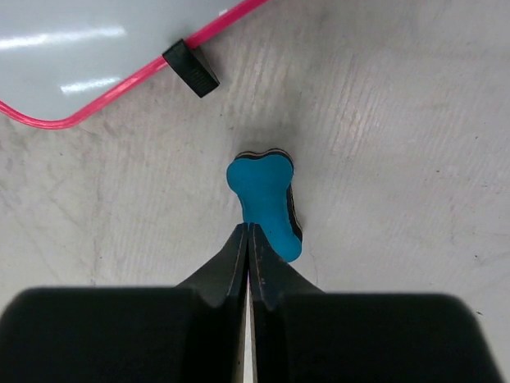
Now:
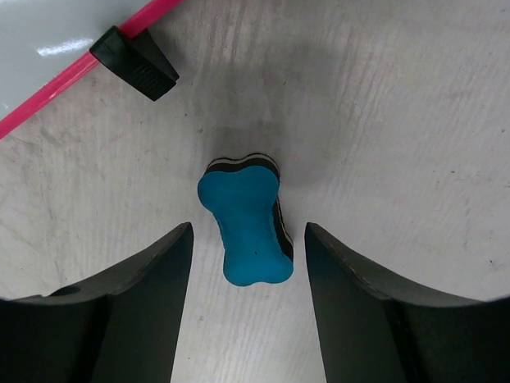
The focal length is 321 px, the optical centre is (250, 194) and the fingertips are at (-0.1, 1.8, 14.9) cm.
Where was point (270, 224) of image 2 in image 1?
[283, 205]
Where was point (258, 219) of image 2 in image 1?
[274, 201]
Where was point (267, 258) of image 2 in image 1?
[280, 238]
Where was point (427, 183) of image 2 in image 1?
[416, 180]
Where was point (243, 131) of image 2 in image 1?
[266, 130]
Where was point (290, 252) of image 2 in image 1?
[300, 235]
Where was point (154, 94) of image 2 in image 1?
[202, 92]
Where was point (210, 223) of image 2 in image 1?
[233, 207]
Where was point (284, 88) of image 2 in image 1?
[300, 97]
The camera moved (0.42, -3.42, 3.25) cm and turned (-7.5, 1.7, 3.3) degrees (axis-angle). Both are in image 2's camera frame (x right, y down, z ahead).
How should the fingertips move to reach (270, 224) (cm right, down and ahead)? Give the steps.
In image 1: (283, 205)
Lens distortion: small
Corrected for the turn = (283, 205) rotated by (7.5, -1.7, -3.3) degrees = (273, 161)
Disparity in y = 161 - 224 = -63 px
Pixels from centre = 161 - 194 = -33 px
Depth = (focal length · move down - pixels from centre · move ahead) / disparity = (321 · (-3.42) - (-33) · 3.25) / (-63) = (-1097.82 - (-107.25)) / (-63) = -990.57 / (-63) = 15.7 cm
Right of the camera = (x - centre x) · depth / focal length = (270 - 250) · 15.7 / 321 = 1.0 cm
Down from the camera = (y - centre y) · depth / focal length = (224 - 194) · 15.7 / 321 = 1.5 cm
From the fingertips = (right, down, depth) - fingertips = (1.0, 1.5, 15.7) - (-0.1, 1.8, 14.9) = (1.1, -0.3, 0.8) cm
Would the fingertips close on that exact spot? maybe
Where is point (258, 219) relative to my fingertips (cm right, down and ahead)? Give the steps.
In image 1: (274, 201)
Lens distortion: small
Corrected for the turn = (274, 201) rotated by (7.5, -1.7, -3.3) degrees = (264, 158)
Disparity in y = 158 - 219 = -61 px
Pixels from centre = 158 - 194 = -36 px
Depth = (focal length · move down - pixels from centre · move ahead) / disparity = (321 · (-3.42) - (-36) · 3.25) / (-61) = (-1097.82 - (-117)) / (-61) = -980.82 / (-61) = 16.1 cm
Right of the camera = (x - centre x) · depth / focal length = (258 - 250) · 16.1 / 321 = 0.4 cm
Down from the camera = (y - centre y) · depth / focal length = (219 - 194) · 16.1 / 321 = 1.3 cm
From the fingertips = (right, down, depth) - fingertips = (0.4, 1.3, 16.1) - (-0.1, 1.8, 14.9) = (0.5, -0.5, 1.2) cm
Would the fingertips close on that exact spot? maybe
